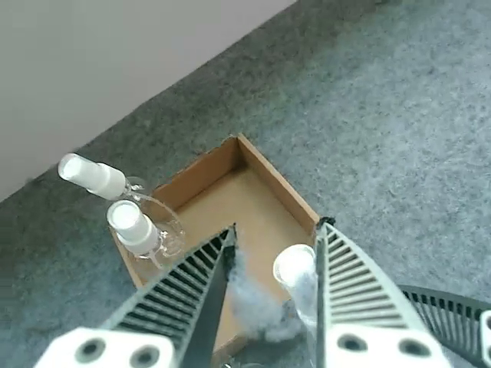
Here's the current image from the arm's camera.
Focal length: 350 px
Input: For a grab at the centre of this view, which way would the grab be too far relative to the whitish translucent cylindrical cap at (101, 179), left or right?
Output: right
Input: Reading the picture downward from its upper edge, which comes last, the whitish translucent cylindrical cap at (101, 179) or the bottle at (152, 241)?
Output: the bottle
